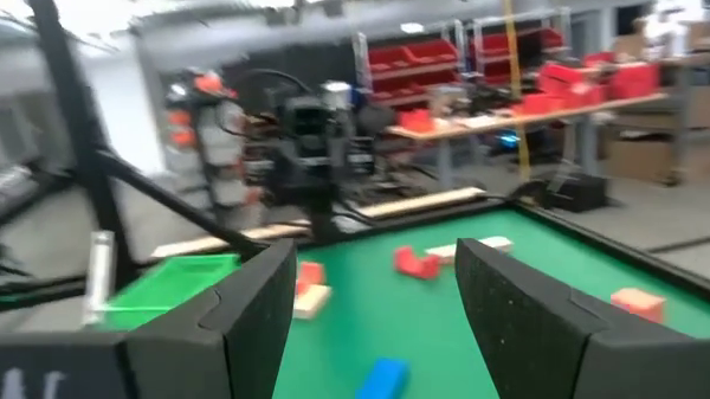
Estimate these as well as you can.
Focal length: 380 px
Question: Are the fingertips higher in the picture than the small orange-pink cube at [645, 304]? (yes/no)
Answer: Yes

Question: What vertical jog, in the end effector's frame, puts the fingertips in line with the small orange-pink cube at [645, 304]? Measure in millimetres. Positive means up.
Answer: -174

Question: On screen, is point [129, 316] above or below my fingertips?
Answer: Below

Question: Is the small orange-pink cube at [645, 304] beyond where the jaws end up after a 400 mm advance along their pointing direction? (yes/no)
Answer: No

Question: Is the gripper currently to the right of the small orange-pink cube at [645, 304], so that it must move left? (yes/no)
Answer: No

